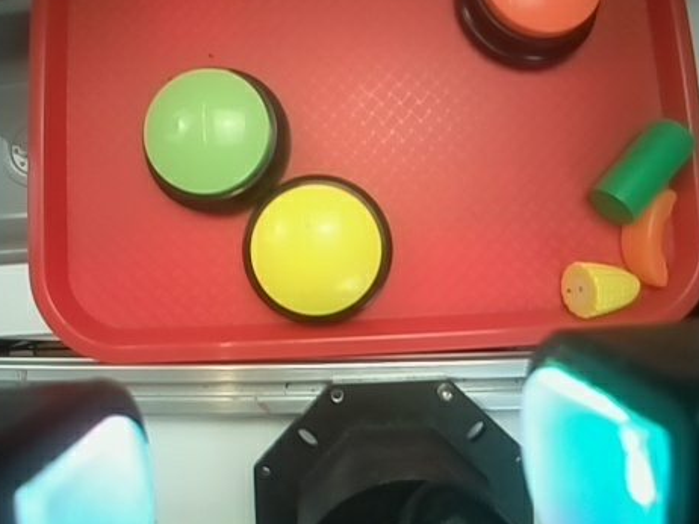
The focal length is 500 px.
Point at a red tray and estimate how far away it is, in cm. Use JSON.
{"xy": [382, 44], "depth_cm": 31.0}
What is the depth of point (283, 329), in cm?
29.9
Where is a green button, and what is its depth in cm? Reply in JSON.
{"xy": [211, 134], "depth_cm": 27.7}
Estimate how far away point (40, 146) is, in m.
0.300
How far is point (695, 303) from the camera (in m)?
0.289
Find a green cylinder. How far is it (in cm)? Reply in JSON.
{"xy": [642, 170], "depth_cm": 27.8}
